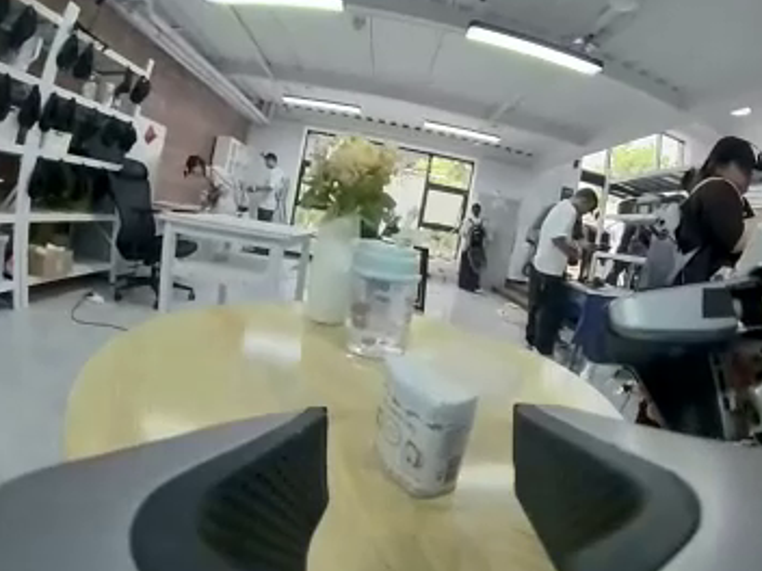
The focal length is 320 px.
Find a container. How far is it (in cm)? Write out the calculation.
Location: (384, 271)
Endpoints: (351, 296), (412, 302)
Size in the image = sqrt((412 - 351)^2 + (302 - 296)^2) = 61 px
True size: about 7.9 cm
Distance from the camera = focal length * true size / size in the image = 320 * 7.9 / 61 = 41.4 cm
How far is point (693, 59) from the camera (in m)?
2.336
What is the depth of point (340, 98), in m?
4.607
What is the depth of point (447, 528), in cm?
16.2
